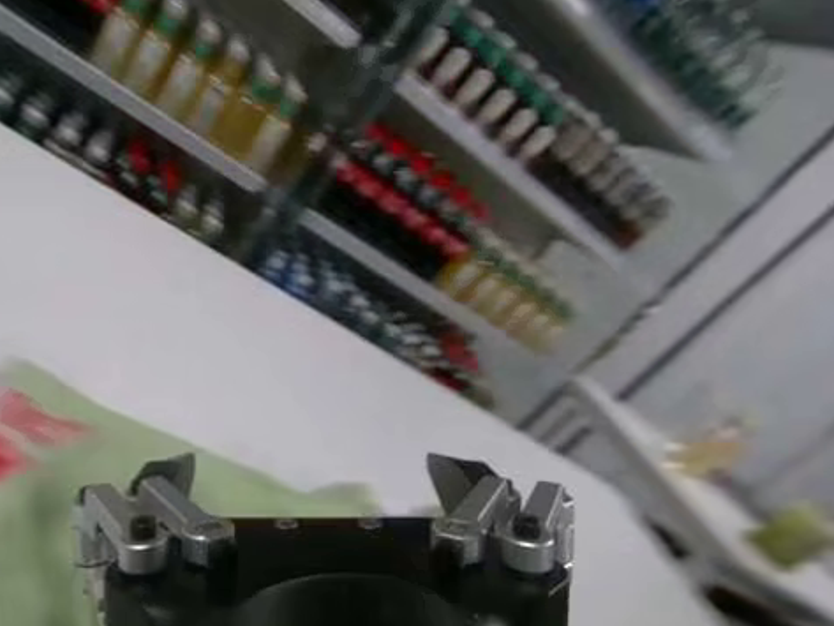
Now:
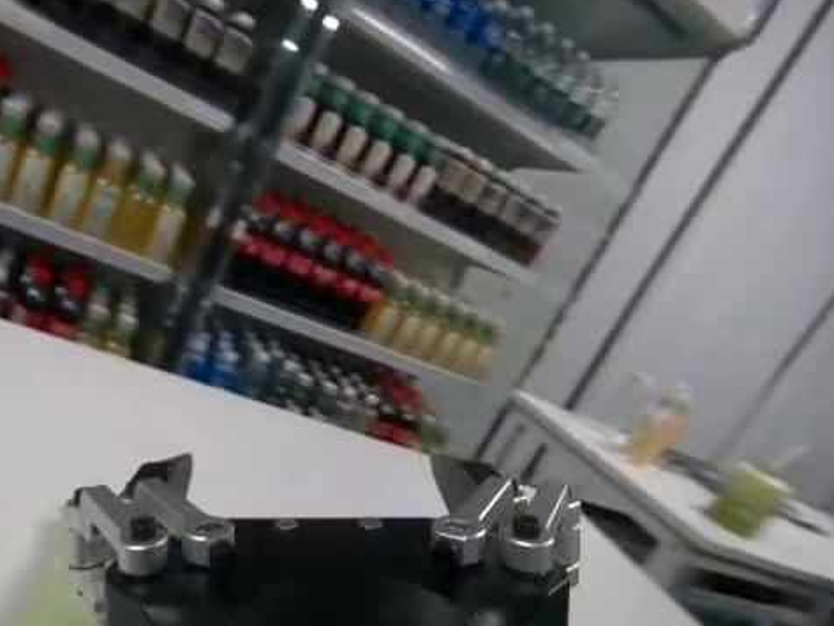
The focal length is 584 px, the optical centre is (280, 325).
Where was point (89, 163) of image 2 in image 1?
[206, 56]
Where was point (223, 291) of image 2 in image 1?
[310, 214]
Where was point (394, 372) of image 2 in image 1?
[457, 330]
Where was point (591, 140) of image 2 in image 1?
[731, 130]
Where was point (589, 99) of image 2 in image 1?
[744, 85]
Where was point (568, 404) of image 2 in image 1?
[623, 394]
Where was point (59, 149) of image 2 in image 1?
[178, 35]
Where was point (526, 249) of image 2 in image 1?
[625, 234]
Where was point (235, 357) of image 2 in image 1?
[308, 281]
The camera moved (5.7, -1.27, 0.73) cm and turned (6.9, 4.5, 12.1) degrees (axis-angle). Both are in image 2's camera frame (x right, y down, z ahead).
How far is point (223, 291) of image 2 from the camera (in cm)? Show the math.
In image 1: (310, 214)
Lens distortion: small
Corrected for the turn = (310, 214) rotated by (-6.9, -4.5, -12.1) degrees = (248, 286)
Parallax in x = 248 - 223 = 25 px
Pixels from centre = 248 - 280 = -32 px
Depth = (focal length · move right - pixels from centre · move ahead) / parallax = (584 · 5.7 - (-32) · 0.73) / 25 = (3328.8 - (-23.36)) / 25 = 3352.16 / 25 = 134.1 cm
